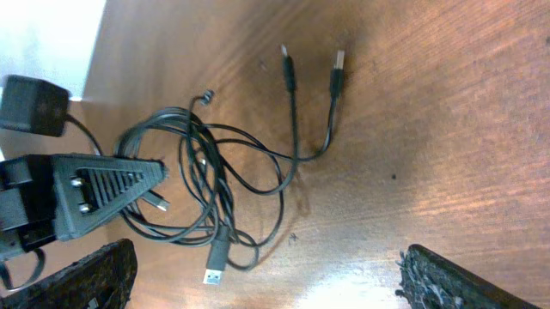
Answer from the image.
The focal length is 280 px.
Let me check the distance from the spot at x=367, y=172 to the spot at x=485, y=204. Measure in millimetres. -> Just about 71 millimetres.
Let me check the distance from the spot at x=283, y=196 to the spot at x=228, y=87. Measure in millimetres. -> Just about 139 millimetres.
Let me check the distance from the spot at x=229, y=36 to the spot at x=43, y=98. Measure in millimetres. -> Just about 180 millimetres.
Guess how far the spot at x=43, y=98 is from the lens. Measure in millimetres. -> That's 212 millimetres.
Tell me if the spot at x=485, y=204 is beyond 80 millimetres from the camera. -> Yes.
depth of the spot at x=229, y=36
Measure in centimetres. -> 30.4 centimetres, roughly.
